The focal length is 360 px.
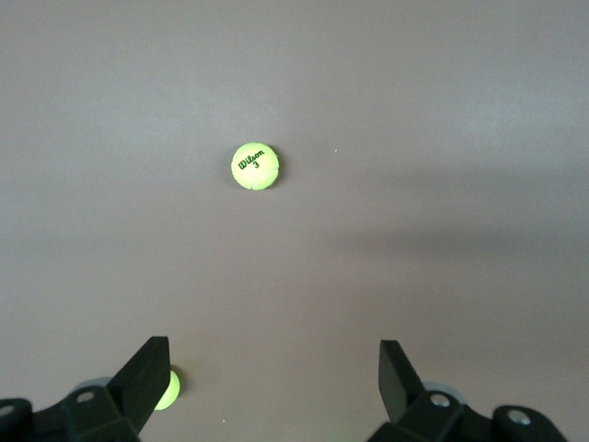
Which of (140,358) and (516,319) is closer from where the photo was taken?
(140,358)

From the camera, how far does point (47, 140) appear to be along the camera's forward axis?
0.563 meters

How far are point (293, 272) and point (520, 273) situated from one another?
37.1cm

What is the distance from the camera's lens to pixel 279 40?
519 millimetres

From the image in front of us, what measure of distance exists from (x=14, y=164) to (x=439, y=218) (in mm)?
689

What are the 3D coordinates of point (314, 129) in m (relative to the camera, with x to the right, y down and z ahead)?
(0.026, -0.145, 0.543)

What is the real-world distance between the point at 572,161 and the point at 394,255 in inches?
11.91

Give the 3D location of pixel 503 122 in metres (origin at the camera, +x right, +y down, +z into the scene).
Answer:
(0.309, -0.153, 0.529)

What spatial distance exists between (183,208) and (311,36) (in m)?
0.327

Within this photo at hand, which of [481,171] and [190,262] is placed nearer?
[481,171]

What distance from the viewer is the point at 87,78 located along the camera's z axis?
0.541 m

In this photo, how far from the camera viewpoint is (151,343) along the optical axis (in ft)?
0.461

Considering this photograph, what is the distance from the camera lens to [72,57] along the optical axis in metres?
0.536

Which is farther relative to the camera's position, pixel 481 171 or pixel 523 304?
pixel 523 304

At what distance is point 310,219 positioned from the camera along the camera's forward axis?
0.572 m

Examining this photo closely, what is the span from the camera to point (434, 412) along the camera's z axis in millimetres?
101

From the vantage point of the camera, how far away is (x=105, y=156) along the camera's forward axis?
0.564 metres
